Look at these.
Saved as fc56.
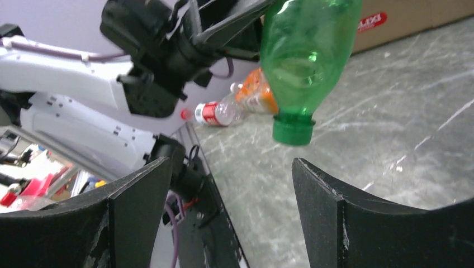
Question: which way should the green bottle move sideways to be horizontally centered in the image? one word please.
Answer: Left

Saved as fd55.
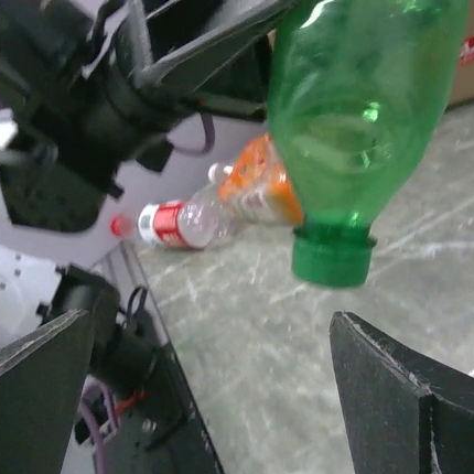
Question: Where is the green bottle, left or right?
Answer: Right

